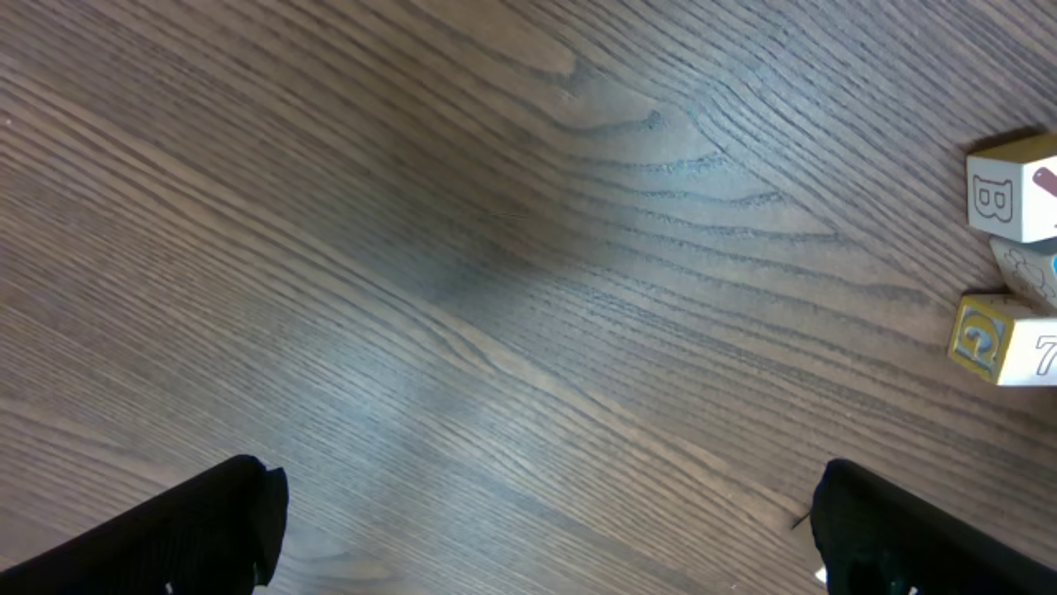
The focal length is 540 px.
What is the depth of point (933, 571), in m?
0.063
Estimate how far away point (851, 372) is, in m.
0.252
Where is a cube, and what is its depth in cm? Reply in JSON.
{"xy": [1011, 172], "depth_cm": 19.4}
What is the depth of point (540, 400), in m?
0.265
